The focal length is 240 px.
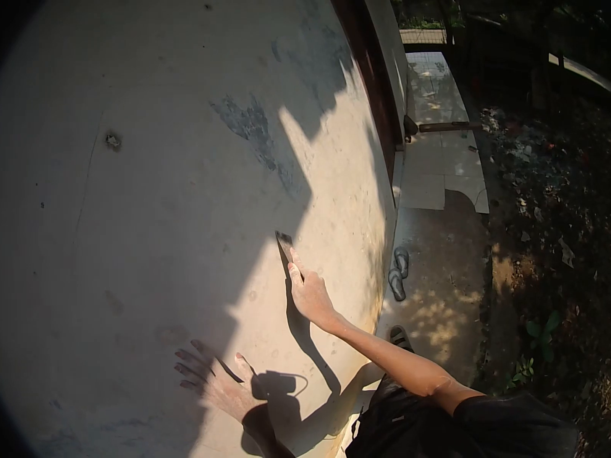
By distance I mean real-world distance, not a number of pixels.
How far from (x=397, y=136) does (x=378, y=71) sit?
81.4 centimetres

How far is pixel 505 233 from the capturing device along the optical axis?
171.6 cm

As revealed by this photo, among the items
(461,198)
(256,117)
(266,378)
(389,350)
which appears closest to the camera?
(389,350)

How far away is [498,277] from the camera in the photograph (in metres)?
1.51

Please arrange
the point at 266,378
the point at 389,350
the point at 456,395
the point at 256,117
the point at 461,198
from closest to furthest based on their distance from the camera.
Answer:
the point at 456,395 → the point at 389,350 → the point at 256,117 → the point at 266,378 → the point at 461,198

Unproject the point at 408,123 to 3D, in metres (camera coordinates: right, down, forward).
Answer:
(1.139, -1.209, 2.281)

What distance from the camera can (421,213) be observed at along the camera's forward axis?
1755 millimetres

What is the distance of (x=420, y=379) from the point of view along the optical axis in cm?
29.9

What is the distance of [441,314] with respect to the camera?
4.291ft

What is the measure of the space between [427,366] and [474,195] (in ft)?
6.06

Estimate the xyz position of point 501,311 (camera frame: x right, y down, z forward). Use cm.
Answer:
(164.9, 70.0, 137.3)

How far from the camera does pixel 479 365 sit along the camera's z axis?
984 millimetres

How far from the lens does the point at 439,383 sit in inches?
11.15

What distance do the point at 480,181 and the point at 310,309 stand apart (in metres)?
2.07

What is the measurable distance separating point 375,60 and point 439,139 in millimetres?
1180

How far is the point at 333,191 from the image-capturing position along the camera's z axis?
0.70 m

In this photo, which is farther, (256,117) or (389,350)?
(256,117)

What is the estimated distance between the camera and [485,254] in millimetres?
1332

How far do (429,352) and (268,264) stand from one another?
52.47 inches

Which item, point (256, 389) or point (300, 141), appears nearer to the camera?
point (256, 389)

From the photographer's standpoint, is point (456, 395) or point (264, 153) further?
point (264, 153)

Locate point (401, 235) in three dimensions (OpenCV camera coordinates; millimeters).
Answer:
(755, 51, 1745)

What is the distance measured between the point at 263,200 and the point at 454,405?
475 millimetres
